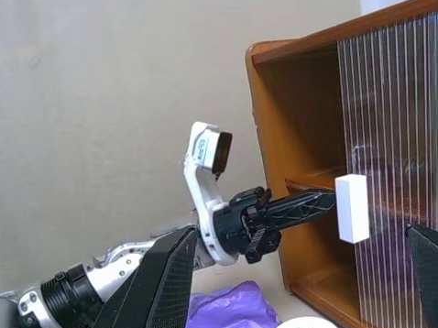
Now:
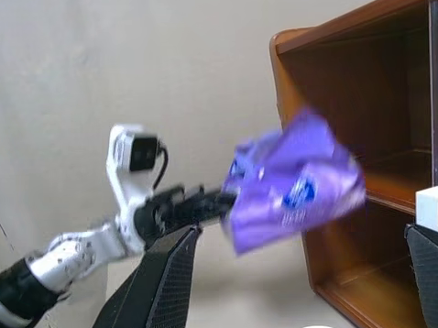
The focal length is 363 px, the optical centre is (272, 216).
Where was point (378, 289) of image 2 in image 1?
[349, 285]
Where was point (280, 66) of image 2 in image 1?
[256, 76]
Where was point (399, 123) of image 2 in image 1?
hidden
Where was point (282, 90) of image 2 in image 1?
[258, 98]
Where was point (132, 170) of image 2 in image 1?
moved
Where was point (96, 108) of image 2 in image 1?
[50, 114]
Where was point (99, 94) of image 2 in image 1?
[53, 99]
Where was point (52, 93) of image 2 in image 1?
[0, 97]
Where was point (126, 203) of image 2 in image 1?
moved
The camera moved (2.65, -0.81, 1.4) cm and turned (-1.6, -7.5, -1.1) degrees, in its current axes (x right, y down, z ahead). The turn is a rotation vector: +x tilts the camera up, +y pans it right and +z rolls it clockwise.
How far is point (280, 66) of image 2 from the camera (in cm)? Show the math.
In image 1: (256, 76)
Lens distortion: small
Corrected for the turn = (256, 76) rotated by (1.6, 7.5, 1.1) degrees = (307, 64)
Parallax in x = 307 − 280 = 27 px
Pixels from centre = 307 − 272 = 35 px
Depth = (focal length × move right − pixels from centre × move ahead) ÷ parallax = (363 × 2.65 − 35 × 1.4) ÷ 27 = (961.95 − 49) ÷ 27 = 912.95 ÷ 27 = 33.8 cm
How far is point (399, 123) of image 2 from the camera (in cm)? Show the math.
In image 1: hidden, so can't triangulate
Depth ≈ 40.7 cm
